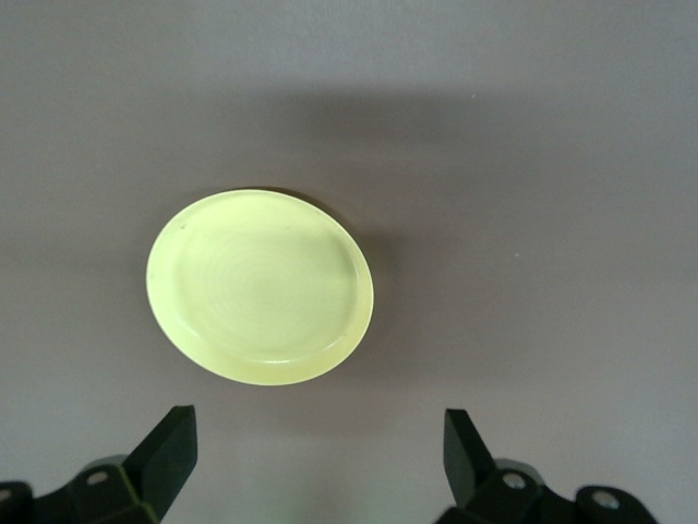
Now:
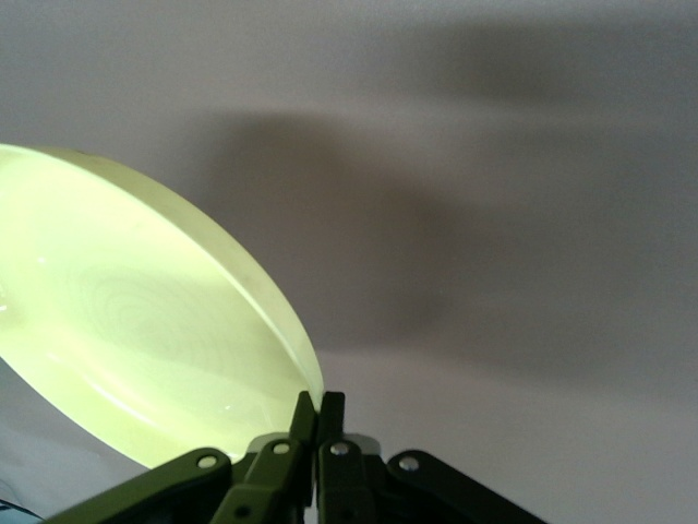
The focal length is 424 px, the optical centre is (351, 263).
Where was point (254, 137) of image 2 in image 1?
[124, 145]
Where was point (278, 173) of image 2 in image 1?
[149, 176]
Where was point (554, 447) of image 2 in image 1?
[412, 393]
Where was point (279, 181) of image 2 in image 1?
[150, 184]
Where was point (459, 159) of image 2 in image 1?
[299, 155]
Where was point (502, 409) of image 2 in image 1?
[366, 367]
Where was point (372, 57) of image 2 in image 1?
[220, 76]
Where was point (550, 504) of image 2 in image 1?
[419, 449]
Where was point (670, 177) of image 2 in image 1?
[444, 159]
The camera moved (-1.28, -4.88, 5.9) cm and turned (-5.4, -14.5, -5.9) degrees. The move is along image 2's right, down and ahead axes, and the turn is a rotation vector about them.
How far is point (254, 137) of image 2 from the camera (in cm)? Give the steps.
Match in image 1: (124, 145)
Lens distortion: small
Without the rotation = (124, 145) rotated by (5.4, 14.5, 5.9) degrees = (257, 97)
Parallax in y = 97 − 137 = -40 px
Pixels from centre = 97 − 263 = -166 px
Depth = (focal length × move down − pixels from centre × move ahead) ÷ parallax = (424 × (-4.88) − (-166) × 5.9) ÷ (-40) = (-2069.12 − (-979.4)) ÷ (-40) = -1089.72 ÷ (-40) = 27.2 cm
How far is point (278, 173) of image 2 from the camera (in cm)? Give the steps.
Match in image 1: (149, 176)
Lens distortion: small
Without the rotation = (149, 176) rotated by (5.4, 14.5, 5.9) degrees = (277, 128)
Parallax in y = 128 − 173 = -45 px
Pixels from centre = 128 − 263 = -135 px
Depth = (focal length × move down − pixels from centre × move ahead) ÷ parallax = (424 × (-4.88) − (-135) × 5.9) ÷ (-45) = (-2069.12 − (-796.5)) ÷ (-45) = -1272.62 ÷ (-45) = 28.3 cm
